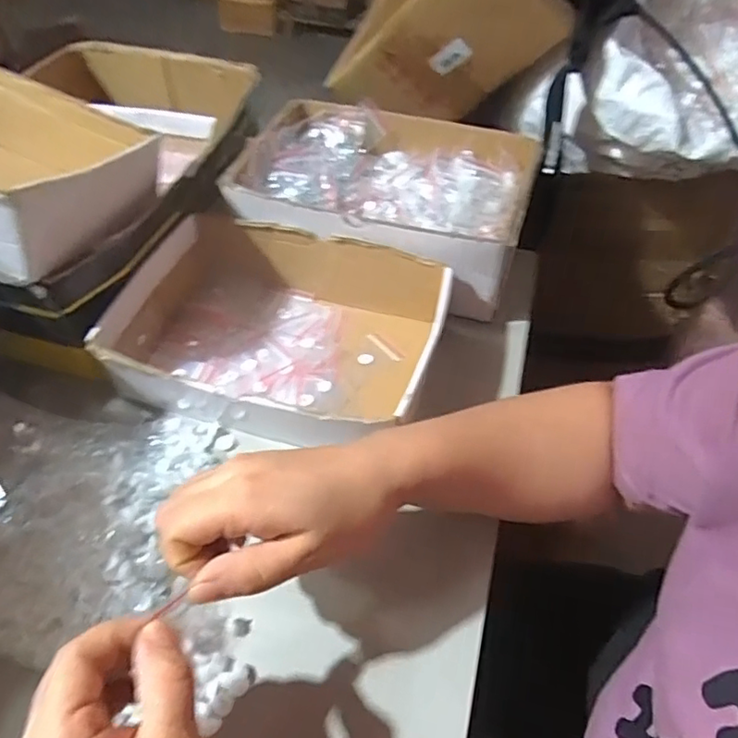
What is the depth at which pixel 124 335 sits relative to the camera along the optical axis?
475 mm

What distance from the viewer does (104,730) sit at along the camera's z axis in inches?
8.94

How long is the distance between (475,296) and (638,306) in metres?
0.325

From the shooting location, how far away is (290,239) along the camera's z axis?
506mm

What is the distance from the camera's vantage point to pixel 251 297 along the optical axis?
0.523 metres

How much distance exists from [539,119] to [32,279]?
50.4 cm

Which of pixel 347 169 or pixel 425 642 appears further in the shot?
pixel 347 169

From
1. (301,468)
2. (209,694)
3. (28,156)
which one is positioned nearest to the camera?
(301,468)

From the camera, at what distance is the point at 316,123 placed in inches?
23.01

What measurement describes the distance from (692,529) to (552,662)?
300mm

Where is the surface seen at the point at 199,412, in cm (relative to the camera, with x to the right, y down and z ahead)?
(-13.2, 3.4, 45.3)

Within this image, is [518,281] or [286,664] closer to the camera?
[286,664]

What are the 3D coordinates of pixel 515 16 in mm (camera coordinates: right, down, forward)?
(134, -322, 533)

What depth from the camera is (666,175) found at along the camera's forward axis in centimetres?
55.9

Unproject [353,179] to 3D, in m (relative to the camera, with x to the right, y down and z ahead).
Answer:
(-0.015, -0.184, 0.568)

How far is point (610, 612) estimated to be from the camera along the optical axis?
1.939 feet

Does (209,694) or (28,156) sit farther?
(28,156)

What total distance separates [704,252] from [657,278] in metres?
0.055

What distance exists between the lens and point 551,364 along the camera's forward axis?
0.797m

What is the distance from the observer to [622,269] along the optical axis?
0.678 metres

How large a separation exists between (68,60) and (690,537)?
0.725 meters

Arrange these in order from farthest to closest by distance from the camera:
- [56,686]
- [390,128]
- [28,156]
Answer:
[390,128]
[28,156]
[56,686]

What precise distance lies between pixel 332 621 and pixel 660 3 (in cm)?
59.2
